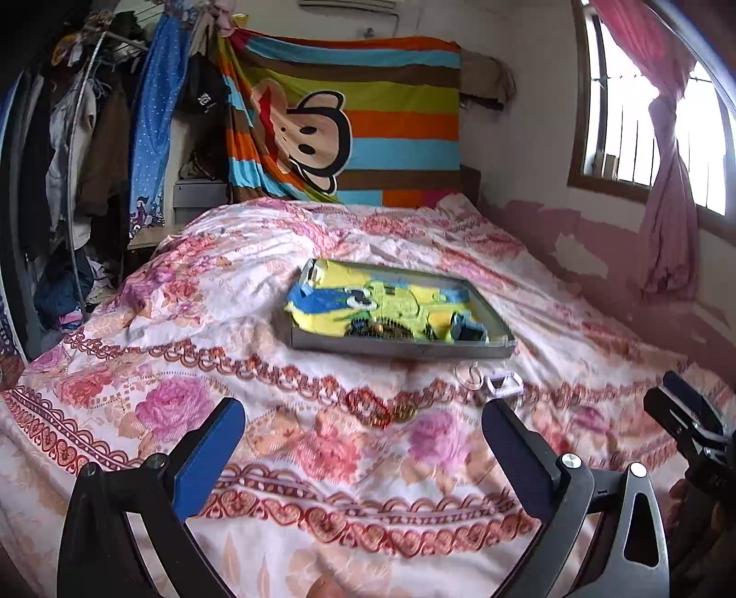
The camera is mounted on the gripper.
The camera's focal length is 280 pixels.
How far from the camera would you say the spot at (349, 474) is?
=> 23.2 centimeters
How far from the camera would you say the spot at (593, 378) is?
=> 39.9 centimeters
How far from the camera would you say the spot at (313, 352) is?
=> 37.2 centimeters
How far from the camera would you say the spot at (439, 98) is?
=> 138.6 centimeters
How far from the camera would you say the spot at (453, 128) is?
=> 148.2 centimeters
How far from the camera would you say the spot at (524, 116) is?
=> 125.5 centimeters
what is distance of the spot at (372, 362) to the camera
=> 39.9 centimeters
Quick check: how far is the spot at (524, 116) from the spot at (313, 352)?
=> 197.8 centimeters
